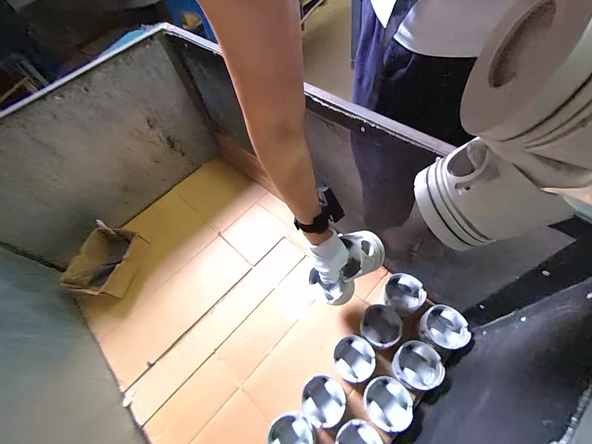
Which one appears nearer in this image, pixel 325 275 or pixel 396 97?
pixel 396 97

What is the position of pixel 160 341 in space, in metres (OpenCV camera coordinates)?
(-0.412, 0.366, 0.829)

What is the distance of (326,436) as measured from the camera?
59.8 centimetres

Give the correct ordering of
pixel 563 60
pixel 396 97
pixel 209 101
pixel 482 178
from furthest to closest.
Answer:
pixel 209 101, pixel 396 97, pixel 482 178, pixel 563 60

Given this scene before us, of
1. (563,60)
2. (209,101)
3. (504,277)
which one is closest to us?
(563,60)

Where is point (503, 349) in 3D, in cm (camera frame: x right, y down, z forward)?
(34.9, 21.4, 45.7)

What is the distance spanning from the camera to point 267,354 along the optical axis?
2.311 ft

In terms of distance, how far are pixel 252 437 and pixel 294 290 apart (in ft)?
1.141

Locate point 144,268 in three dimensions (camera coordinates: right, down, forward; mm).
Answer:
(-486, 148, 873)

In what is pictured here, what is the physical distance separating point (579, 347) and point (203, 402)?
0.705m

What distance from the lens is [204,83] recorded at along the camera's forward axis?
86.3 centimetres

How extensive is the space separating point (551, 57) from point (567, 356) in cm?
32.7

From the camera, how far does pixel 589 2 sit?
4.58 inches

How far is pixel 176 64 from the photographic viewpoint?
0.811 metres

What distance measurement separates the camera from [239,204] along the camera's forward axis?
0.964 meters

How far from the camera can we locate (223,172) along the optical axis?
110.8cm

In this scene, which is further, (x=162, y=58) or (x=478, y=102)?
(x=162, y=58)

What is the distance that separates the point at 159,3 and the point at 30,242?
4.728ft

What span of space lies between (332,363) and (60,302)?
748 mm

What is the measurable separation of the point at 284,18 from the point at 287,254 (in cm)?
66.3

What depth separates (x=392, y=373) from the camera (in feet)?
1.982

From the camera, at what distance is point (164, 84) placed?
814mm

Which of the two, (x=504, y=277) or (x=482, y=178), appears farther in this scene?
(x=504, y=277)
